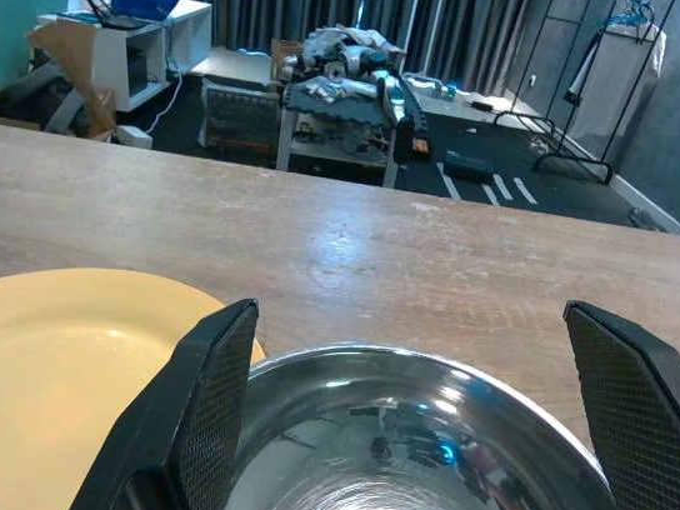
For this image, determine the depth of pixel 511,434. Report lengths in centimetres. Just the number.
22.0
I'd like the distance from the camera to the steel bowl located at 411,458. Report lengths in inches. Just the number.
9.0
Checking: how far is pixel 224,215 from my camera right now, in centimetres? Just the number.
46.8
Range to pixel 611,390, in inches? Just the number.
3.5
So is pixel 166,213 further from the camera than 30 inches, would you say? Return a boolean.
false
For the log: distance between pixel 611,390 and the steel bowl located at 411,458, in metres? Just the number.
0.155
